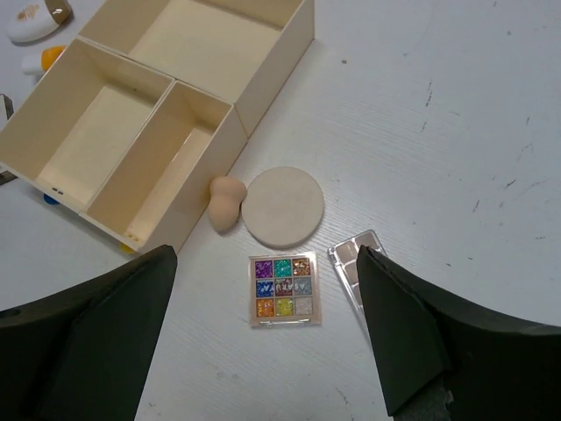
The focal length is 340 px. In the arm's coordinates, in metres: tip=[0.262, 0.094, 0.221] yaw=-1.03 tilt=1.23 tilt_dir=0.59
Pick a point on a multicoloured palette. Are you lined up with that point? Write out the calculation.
Multicoloured palette: at (285, 288)
Going straight down, the gripper lands at: (299, 301)
Error right in the image ≈ -0.015 m
Error up in the image ≈ 0.012 m
Image right, in the arm's axes = (cos(yaw), sin(yaw)) = (cos(-1.03), sin(-1.03)) = (0.515, -0.857)
Image up, in the arm's axes = (-sin(yaw), cos(yaw)) = (0.857, 0.515)
Move = error right · image right + error up · image up = -0.015 · (0.515, -0.857) + 0.012 · (0.857, 0.515) = (0.003, 0.019) m
Target = tip + move = (0.262, 0.094) + (0.003, 0.019) = (0.265, 0.113) m
Length of the move = √(0.003² + 0.019²) = 0.019 m
Lined up (within 0.02 m)? 0.019 < 0.02, so yes
